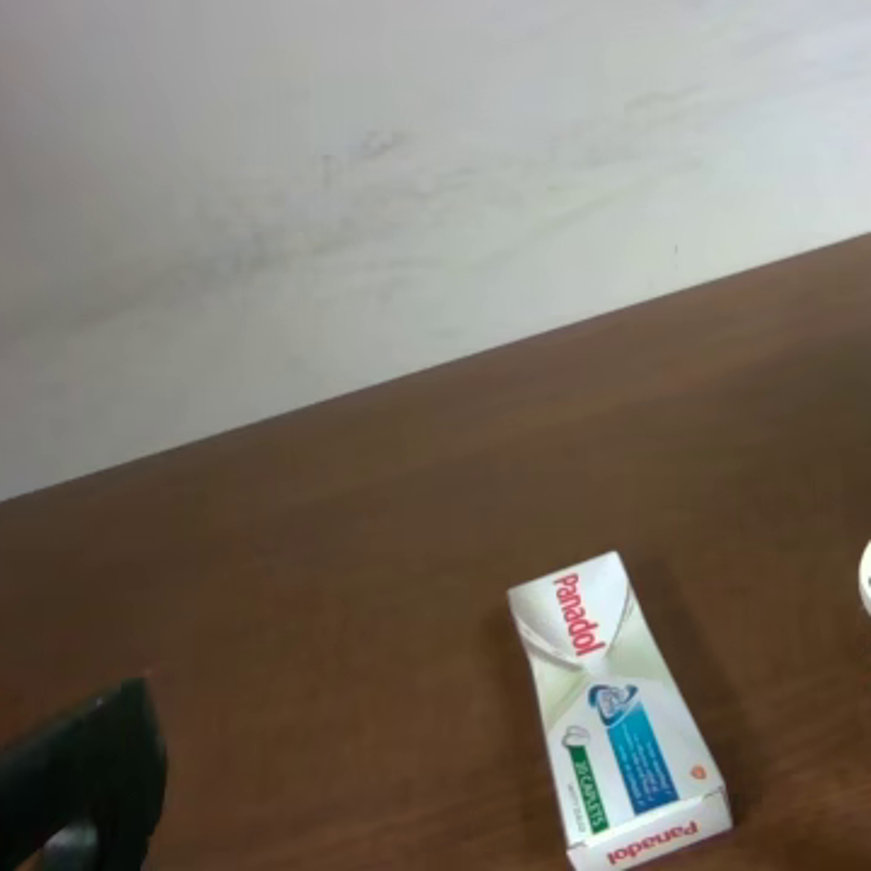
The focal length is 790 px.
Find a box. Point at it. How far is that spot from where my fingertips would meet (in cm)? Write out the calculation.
Where the fingertips would meet: pixel (542, 715), depth ≈ 9.5 cm
Box: pixel (635, 773), depth ≈ 24.7 cm
Ahead = object depth - fingertip depth = 24.7 - 9.5 = 15.2 cm
Right of the fingertips ≈ 2.8 cm
Down from the fingertips ≈ 7.2 cm
Straight-line distance = sqrt(ahead^2 + right^2 + down^2) = sqrt(15.2^2 + 2.8^2 + 7.2^2) = 17.1 cm
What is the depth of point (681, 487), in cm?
41.1
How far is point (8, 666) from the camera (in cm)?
44.5
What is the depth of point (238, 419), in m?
0.639
